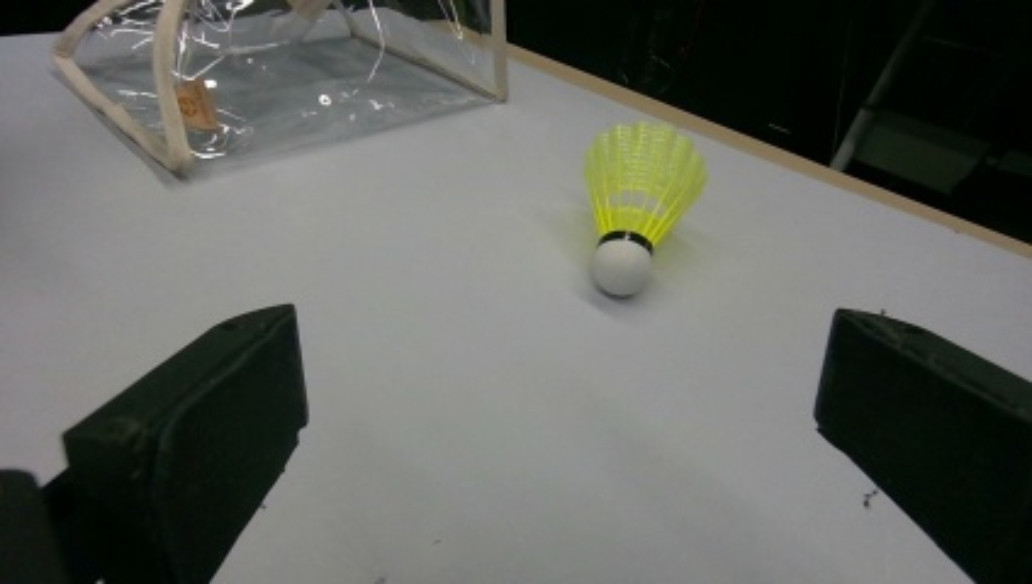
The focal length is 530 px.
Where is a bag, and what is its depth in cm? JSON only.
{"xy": [281, 74], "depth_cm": 41.0}
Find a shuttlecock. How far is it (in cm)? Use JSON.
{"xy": [638, 193], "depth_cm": 25.2}
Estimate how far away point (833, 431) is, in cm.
8.6
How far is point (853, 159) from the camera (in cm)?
146.1
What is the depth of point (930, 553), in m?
0.168
